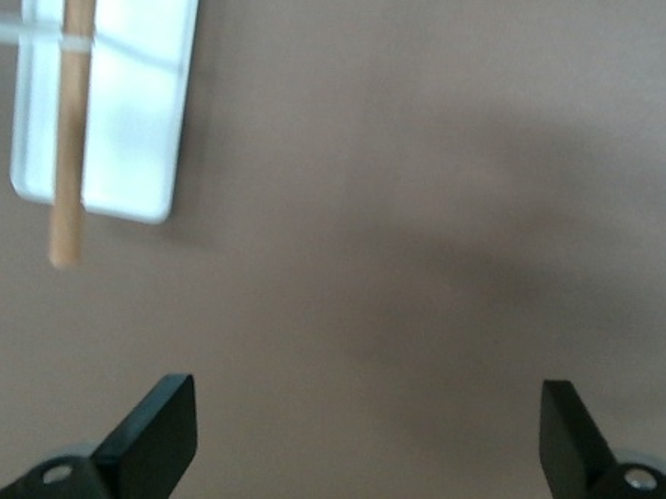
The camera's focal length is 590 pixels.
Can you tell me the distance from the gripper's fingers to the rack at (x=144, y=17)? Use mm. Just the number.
314
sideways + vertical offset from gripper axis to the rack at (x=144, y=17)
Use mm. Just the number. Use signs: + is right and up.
[-158, 155]
